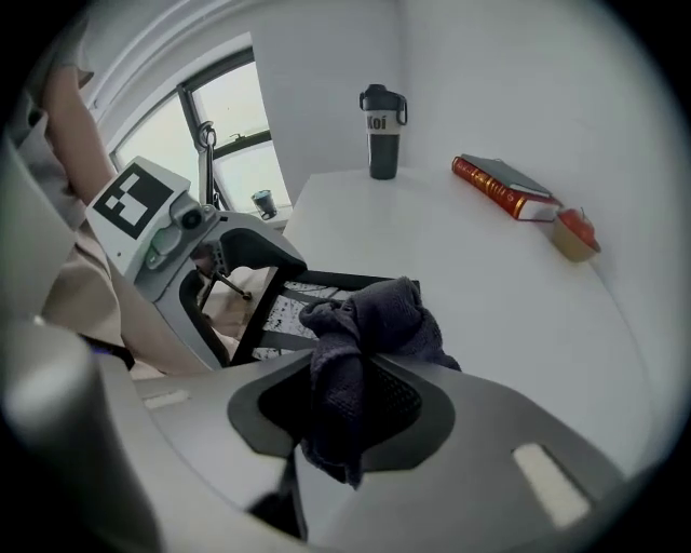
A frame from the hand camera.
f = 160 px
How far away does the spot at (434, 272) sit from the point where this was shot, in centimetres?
From the viewpoint of this photo, the spot at (434, 272) is 17.5 cm away.

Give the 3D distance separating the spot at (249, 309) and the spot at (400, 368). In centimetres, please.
The 3D distance between the spot at (249, 309) and the spot at (400, 368) comes to 129.6 cm.

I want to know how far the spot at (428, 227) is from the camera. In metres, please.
Measured from the camera, the spot at (428, 227) is 0.230 m away.

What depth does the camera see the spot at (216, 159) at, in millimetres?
From the lens, the spot at (216, 159) is about 1332 mm away.

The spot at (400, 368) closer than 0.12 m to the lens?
Yep

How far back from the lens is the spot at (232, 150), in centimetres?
Seen from the camera, the spot at (232, 150) lies at a depth of 129.3 cm.

